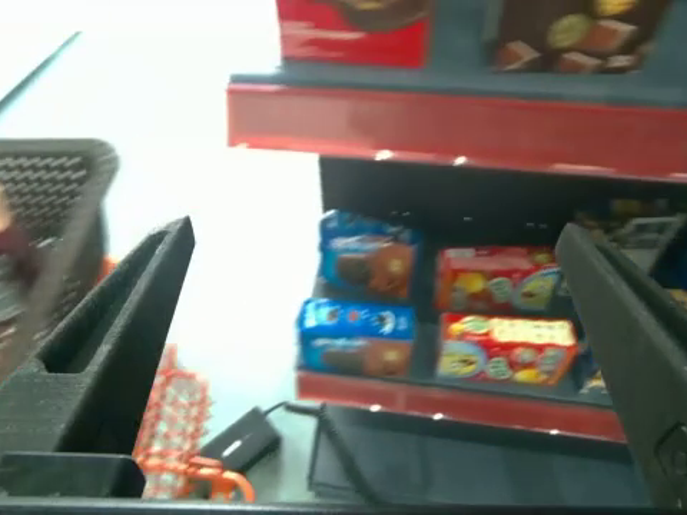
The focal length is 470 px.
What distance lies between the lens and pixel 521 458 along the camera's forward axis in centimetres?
90.5

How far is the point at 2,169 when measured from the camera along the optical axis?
35.2 cm

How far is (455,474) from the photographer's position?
0.89 m

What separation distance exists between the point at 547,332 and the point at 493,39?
0.35m

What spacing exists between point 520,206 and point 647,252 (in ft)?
0.55

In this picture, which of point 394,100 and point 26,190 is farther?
point 26,190

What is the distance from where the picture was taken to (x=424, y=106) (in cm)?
27.5

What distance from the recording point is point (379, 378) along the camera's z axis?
571 millimetres

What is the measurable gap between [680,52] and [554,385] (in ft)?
1.26

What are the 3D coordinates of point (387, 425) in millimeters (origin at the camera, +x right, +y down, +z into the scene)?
(90, 344, 952)

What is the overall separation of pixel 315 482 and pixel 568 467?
48.9cm

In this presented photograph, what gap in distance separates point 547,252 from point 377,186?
0.24 metres

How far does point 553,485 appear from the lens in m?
0.87

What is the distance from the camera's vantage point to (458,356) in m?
0.53

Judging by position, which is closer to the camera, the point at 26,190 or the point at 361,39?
the point at 361,39

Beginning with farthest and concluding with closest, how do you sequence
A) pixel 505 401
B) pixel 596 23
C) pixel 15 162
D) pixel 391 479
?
pixel 391 479 → pixel 505 401 → pixel 15 162 → pixel 596 23

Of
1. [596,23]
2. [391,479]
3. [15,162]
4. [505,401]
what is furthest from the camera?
[391,479]

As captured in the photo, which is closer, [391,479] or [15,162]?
[15,162]

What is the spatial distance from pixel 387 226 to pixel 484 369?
0.718ft

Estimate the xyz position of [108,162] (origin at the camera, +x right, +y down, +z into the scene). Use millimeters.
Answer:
(-168, -68, 332)

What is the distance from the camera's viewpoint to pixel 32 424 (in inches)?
2.72

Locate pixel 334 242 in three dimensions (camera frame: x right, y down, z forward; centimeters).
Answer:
(-1.2, -2.0, 64.0)

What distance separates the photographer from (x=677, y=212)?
0.58 metres
